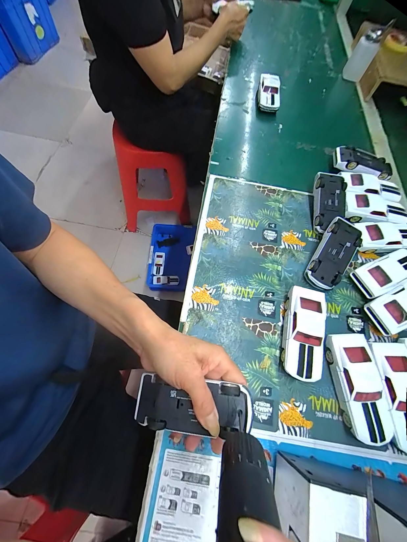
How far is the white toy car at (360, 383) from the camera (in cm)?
28.4
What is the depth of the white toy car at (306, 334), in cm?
30.7
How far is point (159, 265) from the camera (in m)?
1.121
